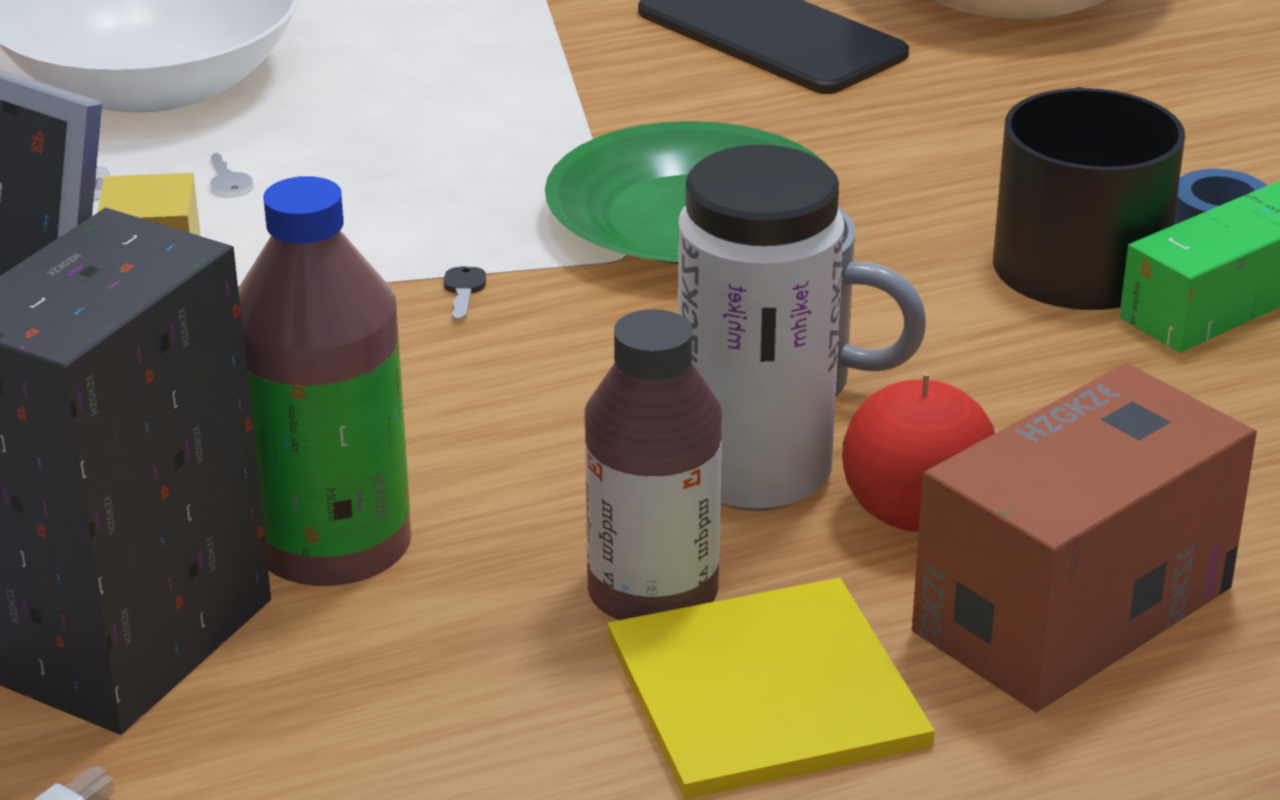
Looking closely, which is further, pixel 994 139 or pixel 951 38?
pixel 951 38

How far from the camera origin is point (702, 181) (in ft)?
3.263

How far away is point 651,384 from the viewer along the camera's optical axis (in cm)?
94.0

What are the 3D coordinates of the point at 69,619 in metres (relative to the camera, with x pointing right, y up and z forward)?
(-0.210, -0.081, 0.914)

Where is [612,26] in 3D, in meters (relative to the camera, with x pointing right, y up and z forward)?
(-0.016, 0.219, 1.457)

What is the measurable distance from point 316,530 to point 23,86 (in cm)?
20.8

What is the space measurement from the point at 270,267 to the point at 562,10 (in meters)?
0.562

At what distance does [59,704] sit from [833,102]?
1.997 feet

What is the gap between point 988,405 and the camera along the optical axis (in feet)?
3.678

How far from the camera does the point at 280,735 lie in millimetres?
935

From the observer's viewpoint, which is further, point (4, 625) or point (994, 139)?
point (994, 139)

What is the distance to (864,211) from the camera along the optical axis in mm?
1271

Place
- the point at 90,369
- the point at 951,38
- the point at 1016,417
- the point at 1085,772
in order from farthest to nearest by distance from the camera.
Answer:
1. the point at 951,38
2. the point at 1016,417
3. the point at 1085,772
4. the point at 90,369

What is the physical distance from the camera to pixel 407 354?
3.799 feet

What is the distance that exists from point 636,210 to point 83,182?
397 mm

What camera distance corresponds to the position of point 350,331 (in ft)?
3.127

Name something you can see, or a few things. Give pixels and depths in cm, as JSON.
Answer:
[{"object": "key", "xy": [229, 180], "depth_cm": 129.1}, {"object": "jar", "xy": [765, 315], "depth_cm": 99.3}]

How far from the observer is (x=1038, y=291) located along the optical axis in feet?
3.916
